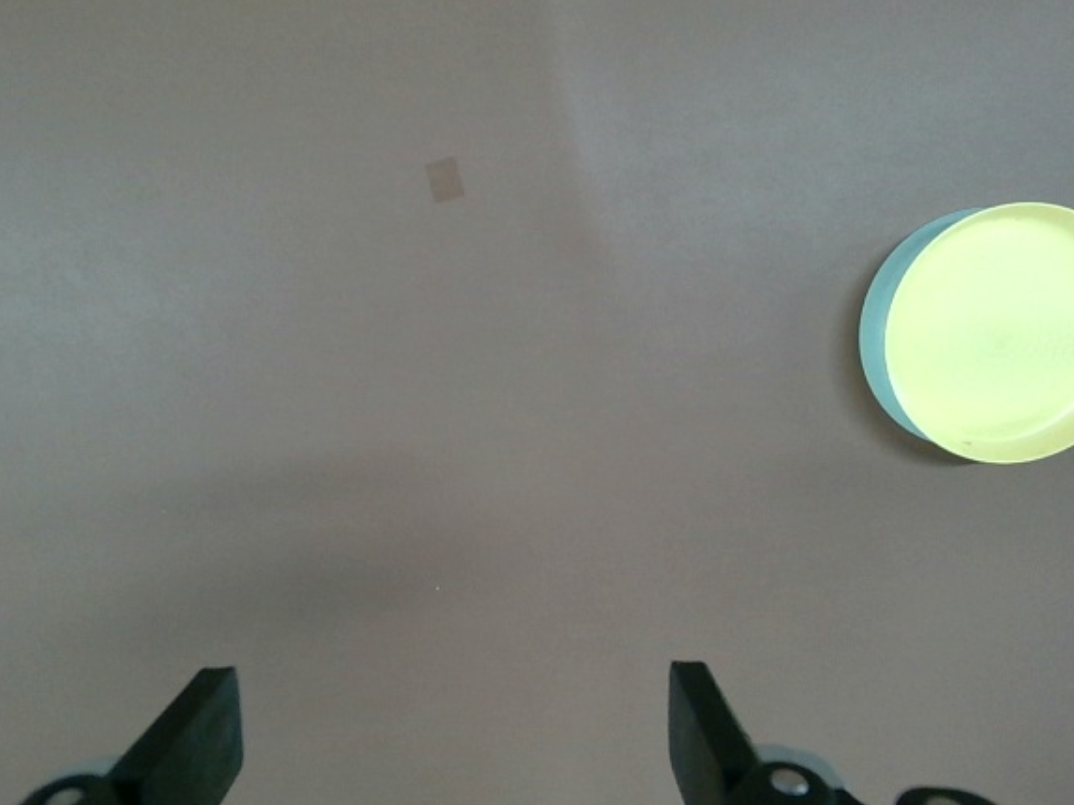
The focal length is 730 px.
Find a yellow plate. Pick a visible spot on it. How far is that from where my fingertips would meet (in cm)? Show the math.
Where the fingertips would meet: pixel (458, 677), depth ≈ 16.4 cm
Yellow plate: pixel (990, 334), depth ≈ 53.8 cm
Forward = object depth - fingertip depth = 53.8 - 16.4 = 37.4 cm
Right of the fingertips ≈ 37.5 cm
Down from the fingertips ≈ -11.4 cm
Straight-line distance = √(forward² + right² + down²) = √(37.4² + 37.5² + (-11.4)²) = 54.2 cm
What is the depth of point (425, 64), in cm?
52.9
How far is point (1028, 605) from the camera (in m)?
0.576
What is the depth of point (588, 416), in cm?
56.3
